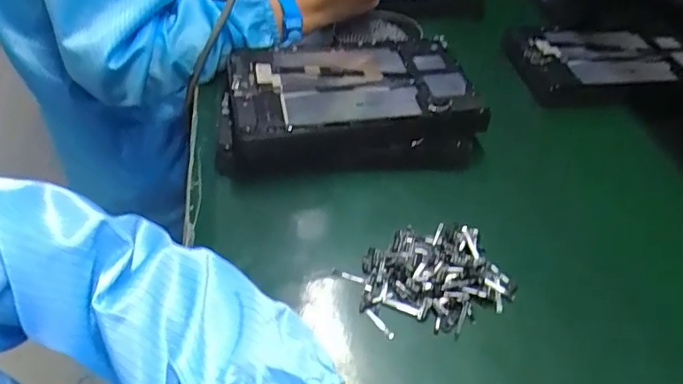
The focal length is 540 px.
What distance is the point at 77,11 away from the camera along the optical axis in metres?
0.563

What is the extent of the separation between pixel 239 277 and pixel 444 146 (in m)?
0.262

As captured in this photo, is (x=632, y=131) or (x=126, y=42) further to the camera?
(x=632, y=131)

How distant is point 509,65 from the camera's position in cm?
72.1

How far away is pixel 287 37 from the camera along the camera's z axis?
2.096 ft

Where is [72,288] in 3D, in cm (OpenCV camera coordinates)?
(-14.9, 5.3, 29.8)

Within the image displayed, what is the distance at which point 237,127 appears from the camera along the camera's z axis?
484 mm

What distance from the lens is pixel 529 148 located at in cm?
77.9

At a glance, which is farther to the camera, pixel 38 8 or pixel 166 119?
pixel 166 119

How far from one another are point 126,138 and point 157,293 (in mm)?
512

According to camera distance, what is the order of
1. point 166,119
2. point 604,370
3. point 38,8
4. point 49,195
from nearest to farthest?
point 49,195, point 604,370, point 38,8, point 166,119

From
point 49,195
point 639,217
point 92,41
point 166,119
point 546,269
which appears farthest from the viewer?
point 546,269

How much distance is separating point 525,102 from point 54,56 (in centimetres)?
59.6

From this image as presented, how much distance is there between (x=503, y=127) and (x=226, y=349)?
537 mm

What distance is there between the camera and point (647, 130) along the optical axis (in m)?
0.759

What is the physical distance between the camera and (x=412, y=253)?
0.439 m

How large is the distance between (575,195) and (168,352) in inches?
29.42

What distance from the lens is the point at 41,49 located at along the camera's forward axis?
674 mm

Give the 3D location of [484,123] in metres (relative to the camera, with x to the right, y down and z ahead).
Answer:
(0.135, -0.065, 0.509)

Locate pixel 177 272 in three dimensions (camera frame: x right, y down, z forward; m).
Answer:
(-0.103, 0.051, 0.337)

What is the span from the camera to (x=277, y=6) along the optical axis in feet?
2.059

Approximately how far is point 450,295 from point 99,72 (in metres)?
0.447

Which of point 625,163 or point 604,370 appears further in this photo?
point 625,163
